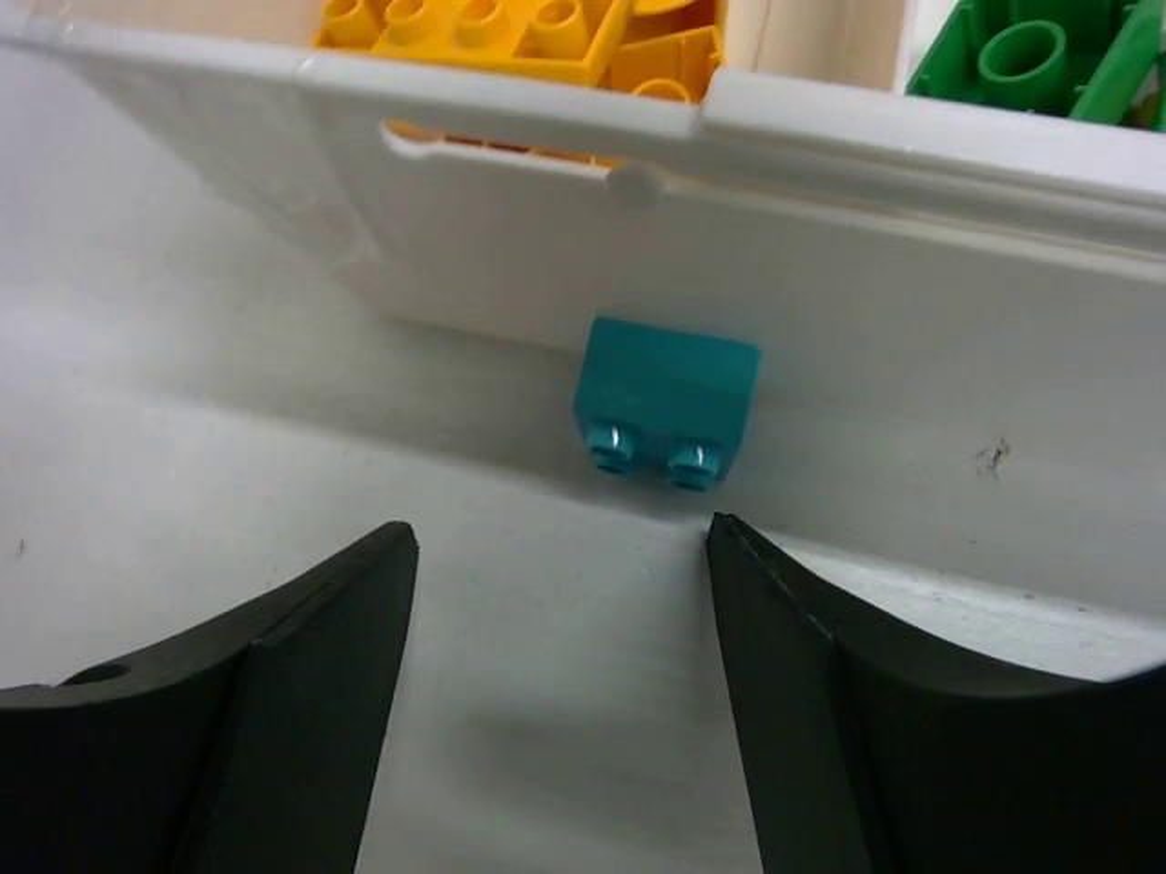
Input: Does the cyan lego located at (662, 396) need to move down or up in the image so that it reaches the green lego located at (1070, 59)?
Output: up
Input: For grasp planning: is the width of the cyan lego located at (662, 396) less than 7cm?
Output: Yes
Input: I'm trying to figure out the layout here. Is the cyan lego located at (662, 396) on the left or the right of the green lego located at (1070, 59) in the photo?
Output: left
